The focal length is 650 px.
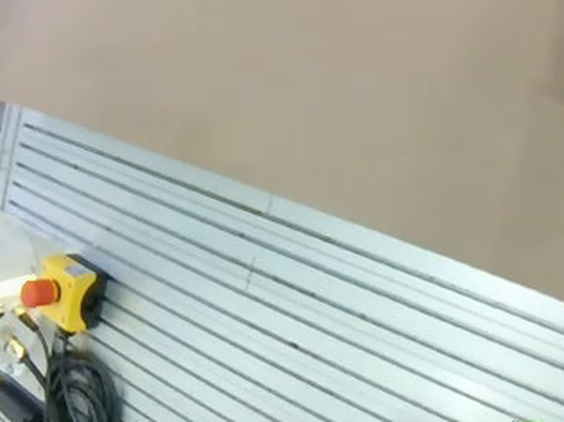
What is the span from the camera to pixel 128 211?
0.81m

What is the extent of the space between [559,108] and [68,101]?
19.35 inches

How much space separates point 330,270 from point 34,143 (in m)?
0.53

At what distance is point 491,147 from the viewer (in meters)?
0.43

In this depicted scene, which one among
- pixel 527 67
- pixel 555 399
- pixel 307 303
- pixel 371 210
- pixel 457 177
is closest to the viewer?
pixel 527 67

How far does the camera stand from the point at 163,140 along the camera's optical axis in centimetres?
59.0

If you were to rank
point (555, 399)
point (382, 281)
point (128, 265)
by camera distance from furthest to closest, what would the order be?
1. point (128, 265)
2. point (382, 281)
3. point (555, 399)

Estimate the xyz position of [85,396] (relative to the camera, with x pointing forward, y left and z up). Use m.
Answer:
(0.829, 0.270, -0.247)

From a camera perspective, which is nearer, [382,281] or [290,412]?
[382,281]

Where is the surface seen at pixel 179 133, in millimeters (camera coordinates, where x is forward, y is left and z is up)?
(579, 92, 70)

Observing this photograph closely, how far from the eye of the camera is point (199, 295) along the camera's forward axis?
29.47 inches

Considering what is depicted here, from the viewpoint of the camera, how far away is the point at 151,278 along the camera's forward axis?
2.593 ft

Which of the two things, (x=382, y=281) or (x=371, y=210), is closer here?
(x=371, y=210)

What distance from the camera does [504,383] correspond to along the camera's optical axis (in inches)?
21.76

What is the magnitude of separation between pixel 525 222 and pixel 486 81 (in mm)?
102

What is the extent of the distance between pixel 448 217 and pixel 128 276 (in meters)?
0.49

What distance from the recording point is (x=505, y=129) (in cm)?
42.3

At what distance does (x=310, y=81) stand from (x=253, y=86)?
0.182 ft

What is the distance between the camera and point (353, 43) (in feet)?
1.59

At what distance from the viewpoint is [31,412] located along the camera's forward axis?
2.927ft

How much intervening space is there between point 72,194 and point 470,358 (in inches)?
22.71

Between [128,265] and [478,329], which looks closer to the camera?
[478,329]

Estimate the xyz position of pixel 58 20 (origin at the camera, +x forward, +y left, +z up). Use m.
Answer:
(0.678, 0.250, 0.214)
